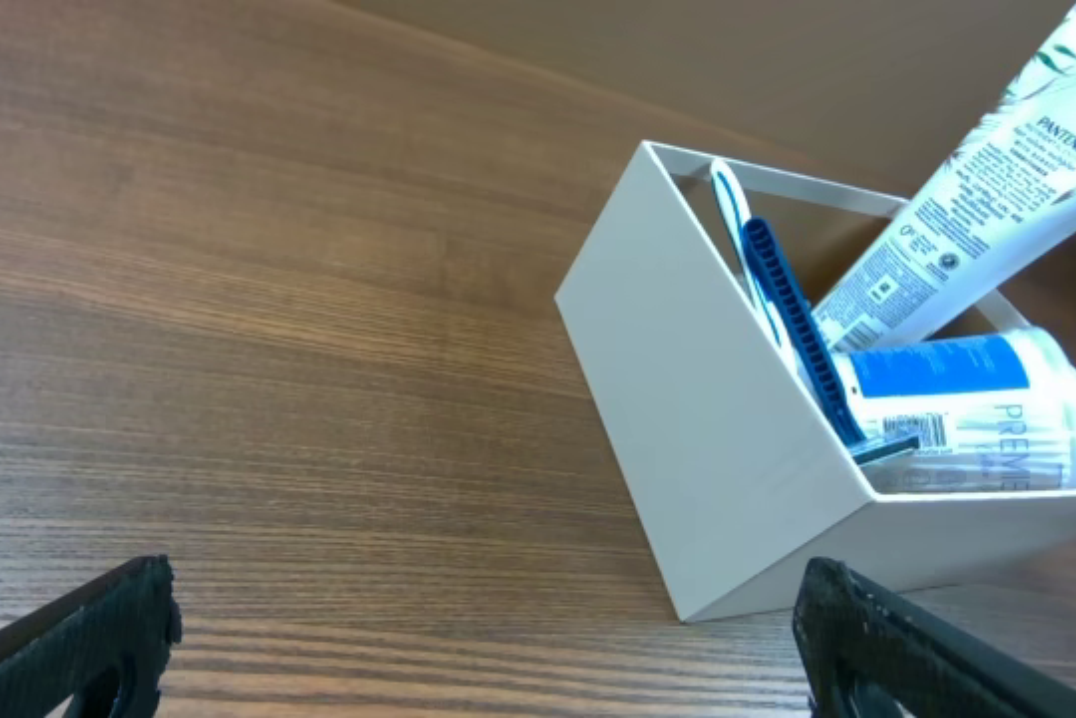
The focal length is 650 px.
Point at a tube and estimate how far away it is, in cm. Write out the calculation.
Location: (1031, 178)
Edges: (950, 157), (1053, 245)
Size in the image = √((1053 - 950)² + (245 - 157)²) = 135 px
Physical size ≈ 5.7 cm
Distance from the camera = focal length · physical size / size in the image = 650 · 5.7 / 135 = 27.4 cm
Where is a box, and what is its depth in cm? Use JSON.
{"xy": [756, 499], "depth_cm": 22.2}
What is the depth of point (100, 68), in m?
0.366
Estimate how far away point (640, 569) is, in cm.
26.7
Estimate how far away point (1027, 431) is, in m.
0.249
